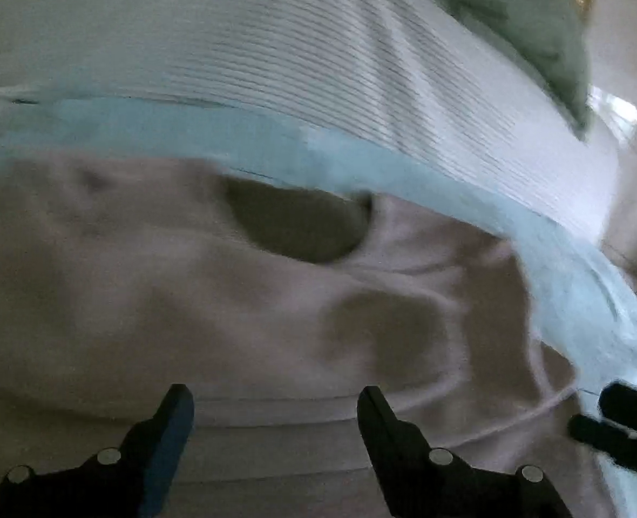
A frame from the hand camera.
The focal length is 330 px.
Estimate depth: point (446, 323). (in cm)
24.3 centimetres.
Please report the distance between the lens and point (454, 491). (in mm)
59 millimetres.
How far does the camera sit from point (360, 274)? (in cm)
26.1 centimetres.
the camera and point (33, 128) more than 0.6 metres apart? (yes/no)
No.
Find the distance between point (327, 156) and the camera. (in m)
0.390 metres.
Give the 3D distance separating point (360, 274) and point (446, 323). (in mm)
78 millimetres.
